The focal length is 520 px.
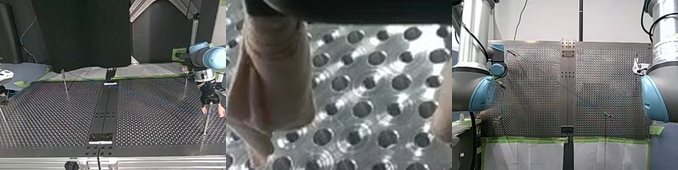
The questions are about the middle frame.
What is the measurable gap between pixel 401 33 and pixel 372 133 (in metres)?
0.054

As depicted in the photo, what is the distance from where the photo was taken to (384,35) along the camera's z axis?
0.239 meters

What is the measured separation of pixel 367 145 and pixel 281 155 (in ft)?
0.120

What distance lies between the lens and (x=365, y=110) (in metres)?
0.214

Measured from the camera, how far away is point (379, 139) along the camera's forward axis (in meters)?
0.202

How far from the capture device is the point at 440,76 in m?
0.212

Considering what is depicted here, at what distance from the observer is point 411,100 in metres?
0.209

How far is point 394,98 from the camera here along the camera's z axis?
0.698 ft

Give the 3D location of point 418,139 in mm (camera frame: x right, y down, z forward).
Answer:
(30, 21, 196)

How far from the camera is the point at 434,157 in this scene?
0.620 ft

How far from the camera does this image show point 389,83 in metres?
0.219

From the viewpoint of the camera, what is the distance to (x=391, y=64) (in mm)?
225

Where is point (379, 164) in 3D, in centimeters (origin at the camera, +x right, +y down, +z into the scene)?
(1.5, 2.9, 19.5)

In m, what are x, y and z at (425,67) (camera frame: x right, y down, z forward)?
(0.036, -0.007, 0.218)
